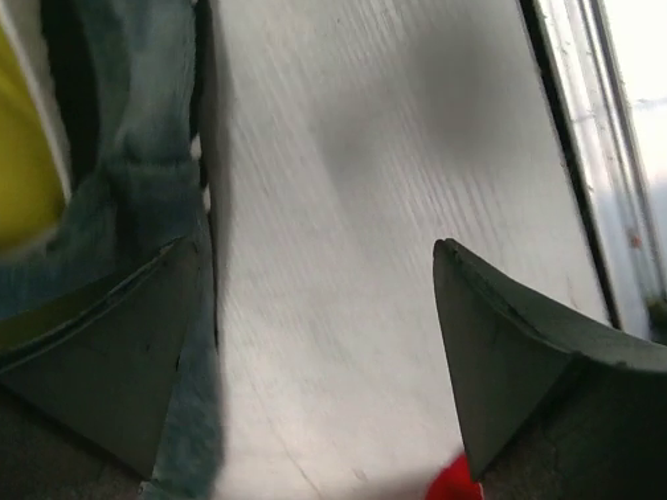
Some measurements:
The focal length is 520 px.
Hey, the gripper's getting a bit close to the pillowcase @ (139, 105) — which way should it scoot sideways to back off? Return JSON. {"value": "right"}
Would moving right or moving left take the gripper toward the rail @ (629, 62)? Return JSON. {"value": "right"}
